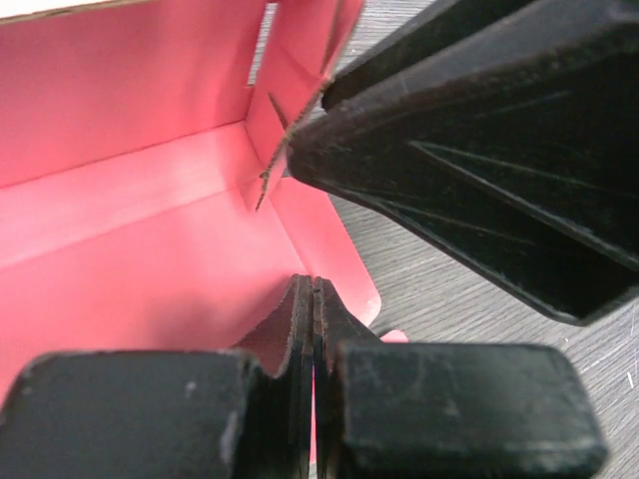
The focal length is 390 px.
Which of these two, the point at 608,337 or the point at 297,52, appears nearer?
the point at 297,52

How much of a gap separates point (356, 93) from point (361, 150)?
30 mm

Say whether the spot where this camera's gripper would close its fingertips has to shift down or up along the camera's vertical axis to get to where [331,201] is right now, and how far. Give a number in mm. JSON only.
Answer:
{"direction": "up", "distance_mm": 36}

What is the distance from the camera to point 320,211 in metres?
0.164

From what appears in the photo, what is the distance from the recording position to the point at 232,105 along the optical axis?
0.144m

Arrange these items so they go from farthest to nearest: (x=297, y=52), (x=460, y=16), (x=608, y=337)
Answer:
(x=608, y=337) → (x=297, y=52) → (x=460, y=16)

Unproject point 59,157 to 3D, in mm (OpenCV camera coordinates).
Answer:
(-83, -27, 123)

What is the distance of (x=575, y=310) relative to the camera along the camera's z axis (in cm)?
8.4

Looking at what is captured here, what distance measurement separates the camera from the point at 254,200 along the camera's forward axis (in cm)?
15.3

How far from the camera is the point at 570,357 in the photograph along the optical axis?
0.686ft

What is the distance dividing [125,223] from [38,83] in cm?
5.0

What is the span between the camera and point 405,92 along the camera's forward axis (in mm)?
72

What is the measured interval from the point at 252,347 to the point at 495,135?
0.064 metres

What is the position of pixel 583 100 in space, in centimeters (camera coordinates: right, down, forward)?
(4.0, -2.1, 5.9)

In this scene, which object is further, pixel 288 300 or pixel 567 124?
pixel 288 300

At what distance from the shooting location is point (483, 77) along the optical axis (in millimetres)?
60

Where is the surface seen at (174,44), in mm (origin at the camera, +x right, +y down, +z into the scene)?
(-38, -52, 102)

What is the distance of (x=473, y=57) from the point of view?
6.2 cm

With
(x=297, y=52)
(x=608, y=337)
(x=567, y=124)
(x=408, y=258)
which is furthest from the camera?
(x=608, y=337)

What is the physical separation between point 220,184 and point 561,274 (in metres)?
0.115

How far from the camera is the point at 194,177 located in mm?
147

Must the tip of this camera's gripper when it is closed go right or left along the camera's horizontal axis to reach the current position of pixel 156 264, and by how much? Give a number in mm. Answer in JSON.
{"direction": "left", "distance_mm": 53}

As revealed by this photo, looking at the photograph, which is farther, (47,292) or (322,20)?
(47,292)

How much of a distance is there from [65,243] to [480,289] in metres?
0.178

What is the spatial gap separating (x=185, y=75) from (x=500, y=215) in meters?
0.096

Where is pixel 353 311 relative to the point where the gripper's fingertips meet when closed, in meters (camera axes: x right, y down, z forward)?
(0.017, 0.010, 0.009)

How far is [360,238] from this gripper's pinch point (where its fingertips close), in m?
0.037
